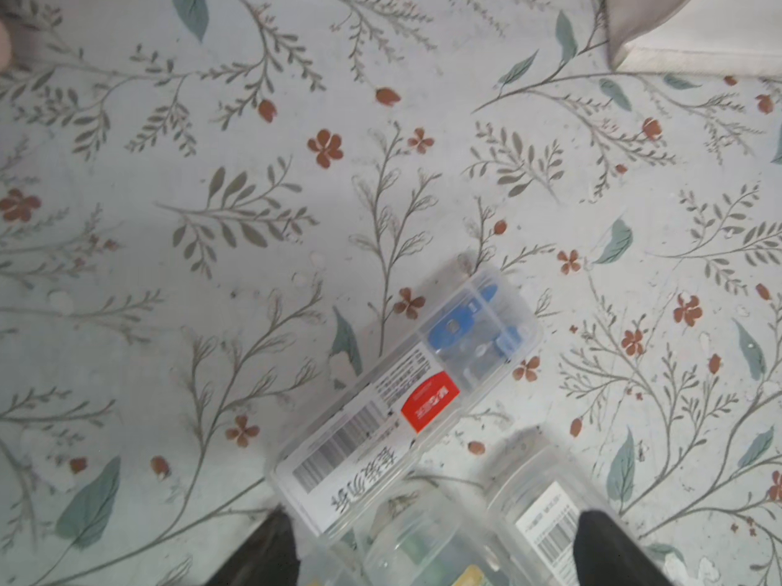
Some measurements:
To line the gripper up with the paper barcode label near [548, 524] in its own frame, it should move 0.042 metres to the right and 0.069 metres down.
